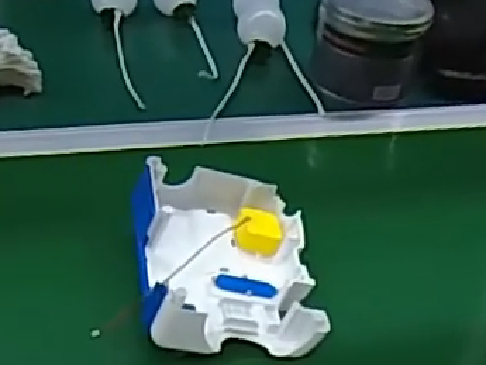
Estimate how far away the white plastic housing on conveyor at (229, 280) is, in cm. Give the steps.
Endpoints: (205, 167), (205, 354)
Actual size ≈ 16.1 cm
Apparent size = 354 - 167 = 187 px
Focal length ≈ 830 px
Distance = focal length * actual size / apparent size = 830 * 16.1 / 187 = 71.5 cm
